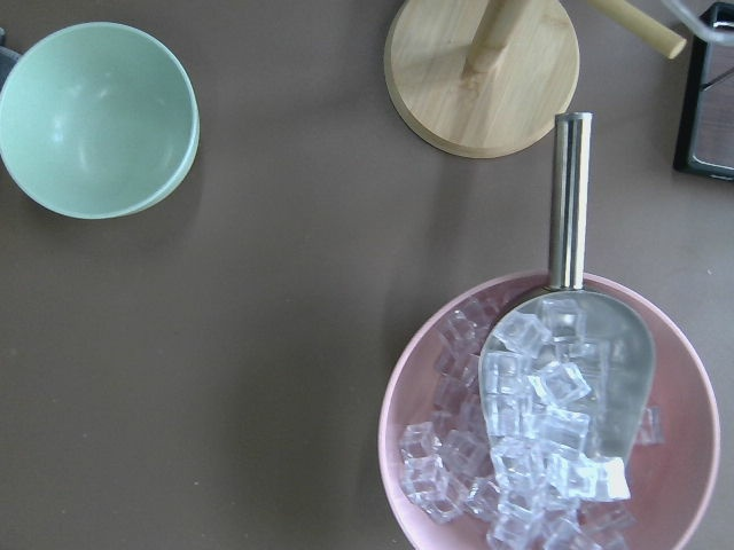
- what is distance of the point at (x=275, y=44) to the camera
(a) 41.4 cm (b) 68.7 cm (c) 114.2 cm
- (a)
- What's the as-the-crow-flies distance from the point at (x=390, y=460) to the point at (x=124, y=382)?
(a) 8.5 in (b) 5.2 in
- (a)
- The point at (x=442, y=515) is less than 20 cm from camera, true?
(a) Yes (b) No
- (b)
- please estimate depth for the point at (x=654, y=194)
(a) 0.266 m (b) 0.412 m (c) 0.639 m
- (b)
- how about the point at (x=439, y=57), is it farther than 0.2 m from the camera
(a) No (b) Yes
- (b)
